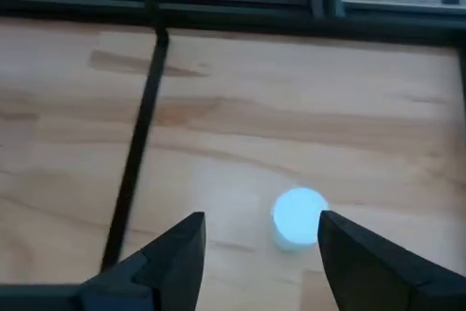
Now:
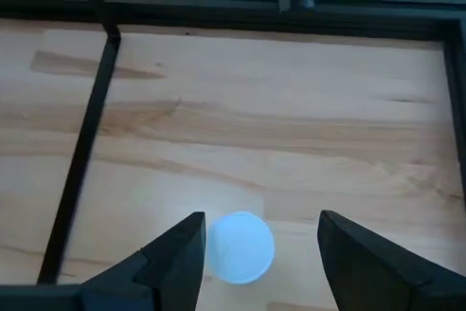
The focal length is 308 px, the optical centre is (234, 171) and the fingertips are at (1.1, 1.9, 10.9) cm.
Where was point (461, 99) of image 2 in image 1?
out of view
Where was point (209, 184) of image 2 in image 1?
[248, 170]
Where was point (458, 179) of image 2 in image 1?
out of view
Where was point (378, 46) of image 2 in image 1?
[399, 51]
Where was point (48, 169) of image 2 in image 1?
[109, 154]
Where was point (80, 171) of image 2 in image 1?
[137, 156]
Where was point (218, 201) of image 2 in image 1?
[255, 185]
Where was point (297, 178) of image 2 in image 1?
[327, 166]
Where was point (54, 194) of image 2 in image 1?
[116, 175]
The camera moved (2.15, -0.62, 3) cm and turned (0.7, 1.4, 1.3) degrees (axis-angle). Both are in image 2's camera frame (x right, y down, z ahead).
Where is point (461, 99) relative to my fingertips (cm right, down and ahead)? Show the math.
In image 1: out of view, so can't triangulate
Depth ≈ 19.1 cm
Right of the camera ≈ 14.3 cm
Down from the camera ≈ -4.6 cm
Offset = (right, down, depth) - fingertips = (14.3, -4.6, 19.1) - (1.1, 1.9, 10.9) = (13.2, -6.5, 8.2) cm
Between the fingers? no
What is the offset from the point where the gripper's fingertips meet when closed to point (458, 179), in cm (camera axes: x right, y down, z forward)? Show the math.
In image 1: out of view, so can't triangulate
Depth ≈ 17.9 cm
Right of the camera ≈ 13.2 cm
Down from the camera ≈ 0.5 cm
Offset = (right, down, depth) - fingertips = (13.2, 0.5, 17.9) - (1.1, 1.9, 10.9) = (12.1, -1.4, 7.0) cm
Between the fingers? no
